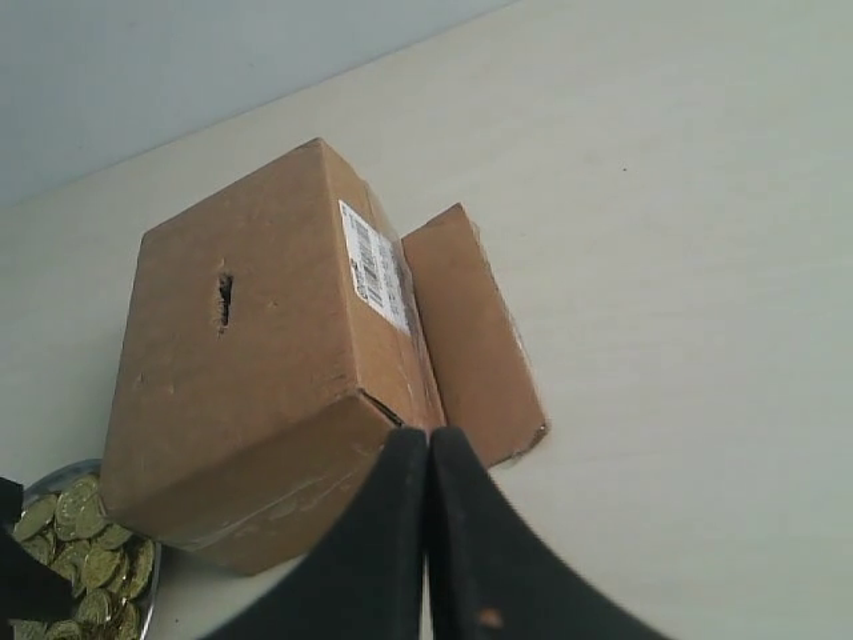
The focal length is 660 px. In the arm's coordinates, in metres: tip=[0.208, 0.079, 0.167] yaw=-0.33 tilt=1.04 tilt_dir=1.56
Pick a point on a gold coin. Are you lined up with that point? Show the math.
Gold coin: pixel (101, 563)
Spot straight below the gripper: (640, 623)
Error right in the image ≈ -0.307 m
Error up in the image ≈ 0.049 m
Image right, in the arm's axes = (cos(yaw), sin(yaw)) = (cos(-0.33), sin(-0.33)) = (0.946, -0.324)
Image up, in the arm's axes = (-sin(yaw), cos(yaw)) = (0.324, 0.946)
Move = error right * image right + error up * image up = -0.307 * (0.946, -0.324) + 0.049 * (0.324, 0.946) = (-0.275, 0.146) m
Goal = tip + move = (0.208, 0.079) + (-0.275, 0.146) = (-0.067, 0.225) m
Length of the move = sqrt((-0.275)^2 + 0.146^2) = 0.311 m
Lined up (within 0.02 m)? 0.311 >= 0.02, so no
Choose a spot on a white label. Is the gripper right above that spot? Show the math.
White label: pixel (371, 256)
Spot straight below the gripper: (640, 623)
Error right in the image ≈ -0.096 m
Error up in the image ≈ 0.171 m
Image right, in the arm's axes = (cos(yaw), sin(yaw)) = (cos(-0.33), sin(-0.33)) = (0.946, -0.324)
Image up, in the arm's axes = (-sin(yaw), cos(yaw)) = (0.324, 0.946)
Move = error right * image right + error up * image up = -0.096 * (0.946, -0.324) + 0.171 * (0.324, 0.946) = (-0.035, 0.193) m
Goal = tip + move = (0.208, 0.079) + (-0.035, 0.193) = (0.173, 0.272) m
Length of the move = sqrt((-0.035)^2 + 0.193^2) = 0.196 m
Lined up (within 0.02 m)? 0.196 >= 0.02, so no
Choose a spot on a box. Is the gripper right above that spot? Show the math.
Box: pixel (276, 354)
Spot straight below the gripper: (640, 623)
Error right in the image ≈ -0.120 m
Error up in the image ≈ 0.101 m
Image right, in the arm's axes = (cos(yaw), sin(yaw)) = (cos(-0.33), sin(-0.33)) = (0.946, -0.324)
Image up, in the arm's axes = (-sin(yaw), cos(yaw)) = (0.324, 0.946)
Move = error right * image right + error up * image up = -0.120 * (0.946, -0.324) + 0.101 * (0.324, 0.946) = (-0.081, 0.134) m
Goal = tip + move = (0.208, 0.079) + (-0.081, 0.134) = (0.127, 0.213) m
Length of the move = sqrt((-0.081)^2 + 0.134^2) = 0.157 m
Lined up (within 0.02 m)? 0.157 >= 0.02, so no
